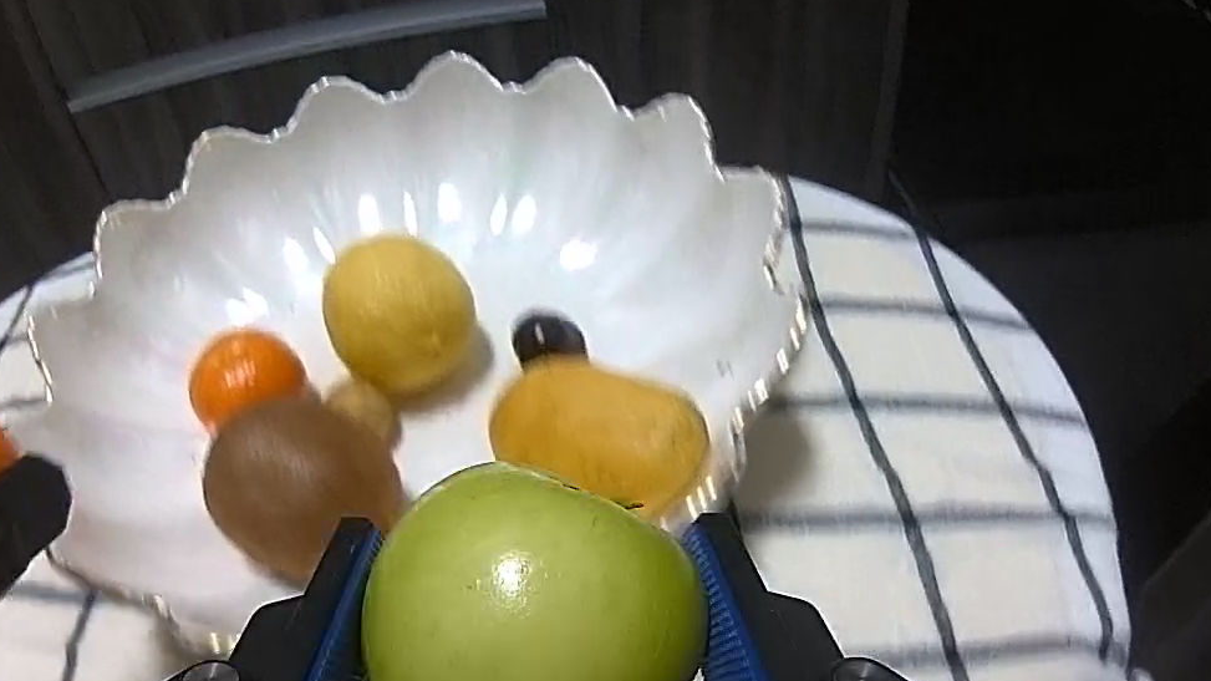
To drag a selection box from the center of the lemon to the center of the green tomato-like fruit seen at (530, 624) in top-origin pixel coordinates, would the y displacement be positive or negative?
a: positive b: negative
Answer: a
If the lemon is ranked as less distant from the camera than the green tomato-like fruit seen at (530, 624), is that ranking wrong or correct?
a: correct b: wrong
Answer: b
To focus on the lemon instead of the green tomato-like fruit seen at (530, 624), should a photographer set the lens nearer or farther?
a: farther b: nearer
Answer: a
